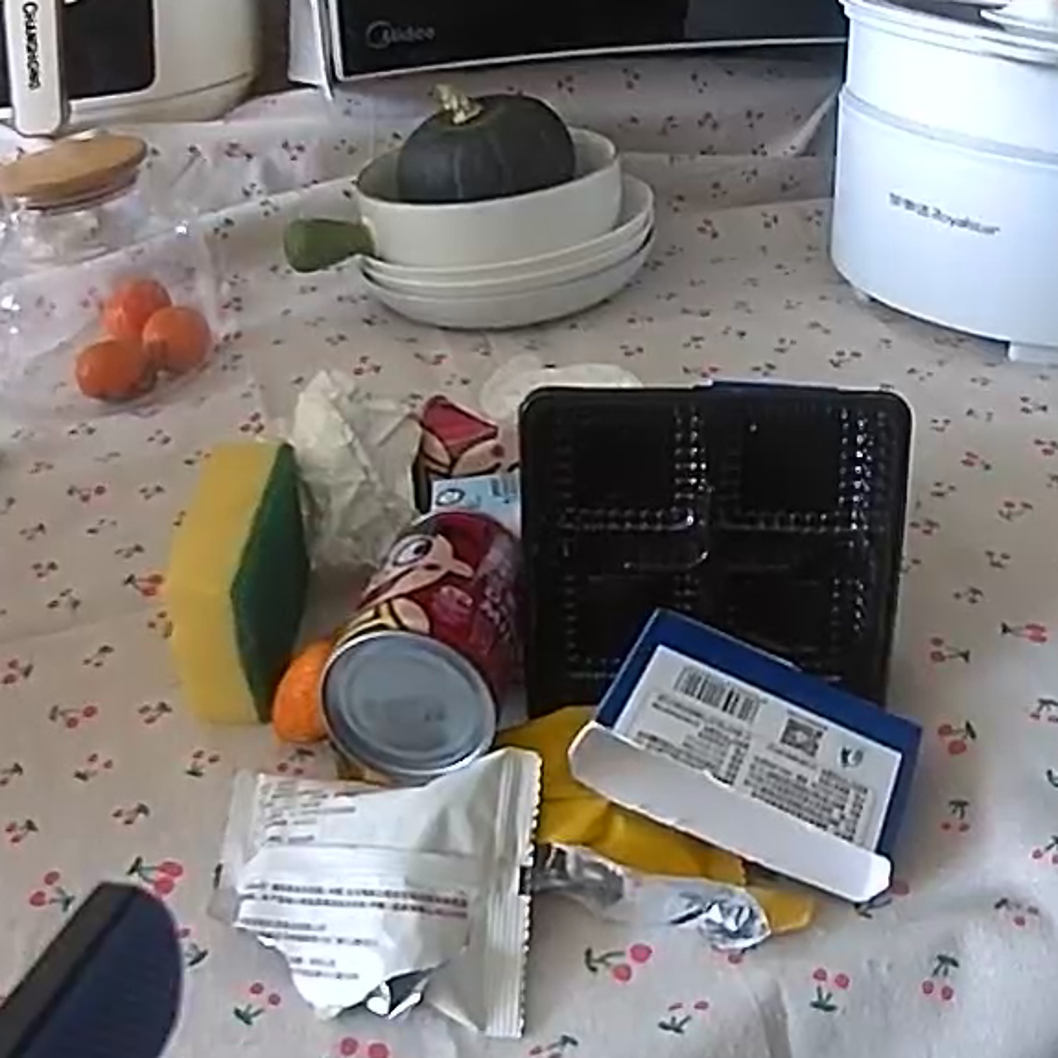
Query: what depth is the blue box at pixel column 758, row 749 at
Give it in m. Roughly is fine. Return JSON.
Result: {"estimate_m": 0.31}
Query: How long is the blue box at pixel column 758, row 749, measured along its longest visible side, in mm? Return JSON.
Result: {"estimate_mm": 90}
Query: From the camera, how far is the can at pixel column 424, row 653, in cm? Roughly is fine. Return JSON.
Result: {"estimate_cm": 30}
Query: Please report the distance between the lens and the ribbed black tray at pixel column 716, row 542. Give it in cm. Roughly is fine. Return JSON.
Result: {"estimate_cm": 35}
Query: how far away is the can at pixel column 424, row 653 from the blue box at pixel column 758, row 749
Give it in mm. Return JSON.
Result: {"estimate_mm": 96}
